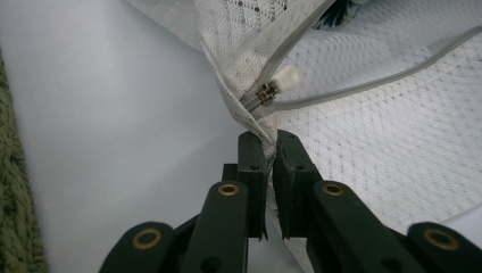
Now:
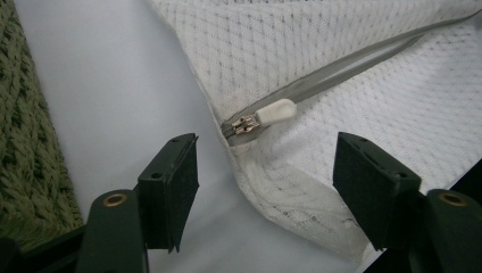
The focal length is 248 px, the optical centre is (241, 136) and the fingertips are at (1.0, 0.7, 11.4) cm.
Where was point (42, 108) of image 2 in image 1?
[15, 161]
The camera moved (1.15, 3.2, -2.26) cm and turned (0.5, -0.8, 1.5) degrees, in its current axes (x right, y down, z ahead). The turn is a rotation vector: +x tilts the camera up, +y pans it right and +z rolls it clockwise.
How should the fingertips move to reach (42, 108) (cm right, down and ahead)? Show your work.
Match in image 1: (15, 161)
Lens distortion: small
Corrected for the turn = (15, 161) rotated by (-0.5, 0.8, -1.5) degrees = (22, 169)
Parallax in y = 169 - 108 = 61 px
Pixels from centre = 169 - 136 = 33 px
Depth = (focal length × move down - pixels from centre × move ahead) / parallax = (248 × 3.2 - 33 × (-2.26)) / 61 = (793.6 - (-74.58)) / 61 = 868.18 / 61 = 14.2 cm
Right of the camera = (x - centre x) × depth / focal length = (42 - 241) × 14.2 / 248 = -11.4 cm
Down from the camera = (y - centre y) × depth / focal length = (108 - 136) × 14.2 / 248 = -1.6 cm
From the fingertips = (right, down, depth) - fingertips = (-11.4, -1.6, 14.2) - (1.0, 0.7, 11.4) = (-12.4, -2.3, 2.8) cm
Would the fingertips close on that exact spot? no
